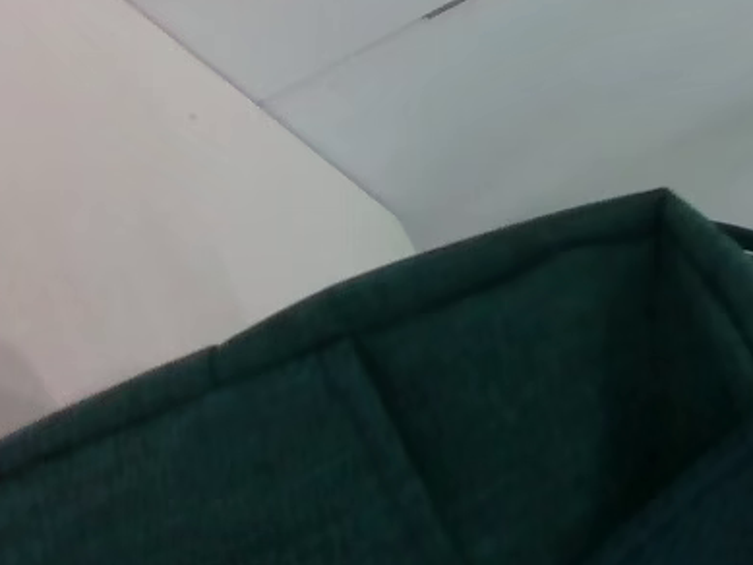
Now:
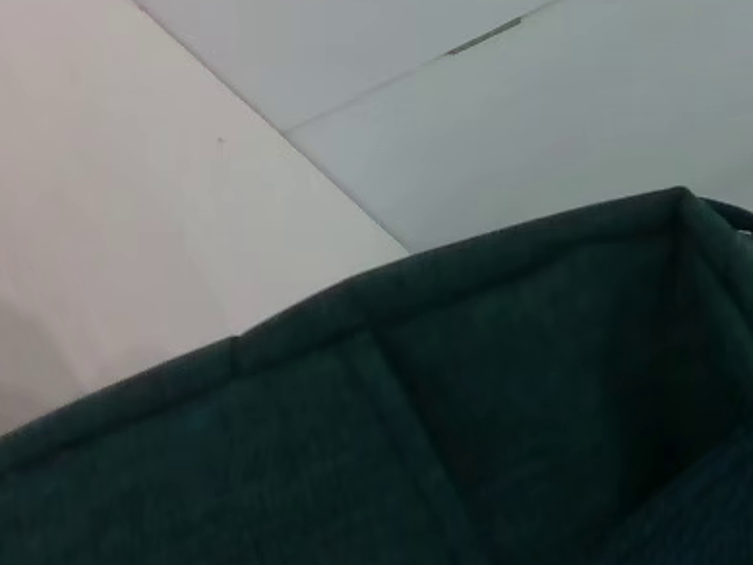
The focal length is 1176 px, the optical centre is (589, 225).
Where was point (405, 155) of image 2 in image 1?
[387, 120]
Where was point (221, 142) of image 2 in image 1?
[194, 118]
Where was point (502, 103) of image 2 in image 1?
[483, 64]
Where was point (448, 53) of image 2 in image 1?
[425, 16]
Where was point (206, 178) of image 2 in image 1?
[179, 158]
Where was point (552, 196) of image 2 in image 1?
[540, 153]
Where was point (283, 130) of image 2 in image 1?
[260, 100]
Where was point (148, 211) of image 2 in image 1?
[117, 199]
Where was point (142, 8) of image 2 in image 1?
out of view
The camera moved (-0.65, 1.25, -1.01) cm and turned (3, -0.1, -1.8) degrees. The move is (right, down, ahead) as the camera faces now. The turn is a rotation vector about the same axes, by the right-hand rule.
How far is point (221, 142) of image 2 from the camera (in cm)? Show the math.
In image 1: (194, 118)
Lens distortion: small
With the camera's turn undone = (194, 118) rotated by (-3, 0.1, 1.8) degrees = (200, 168)
Shift in y = 168 - 142 = 26 px
Pixels from centre = 168 - 225 = -57 px
Depth = (focal length * move down - pixels from centre * move ahead) / shift = (1176 * 1.25 - (-57) * (-1.01)) / 26 = (1470 - 57.57) / 26 = 1412.43 / 26 = 54.3 cm
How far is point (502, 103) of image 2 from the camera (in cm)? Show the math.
In image 1: (483, 64)
Lens distortion: small
With the camera's turn undone = (483, 64) rotated by (-3, 0.1, 1.8) degrees = (490, 123)
Shift in y = 123 - 103 = 20 px
Pixels from centre = 123 - 225 = -102 px
Depth = (focal length * move down - pixels from centre * move ahead) / shift = (1176 * 1.25 - (-102) * (-1.01)) / 20 = (1470 - 103.02) / 20 = 1366.98 / 20 = 68.3 cm
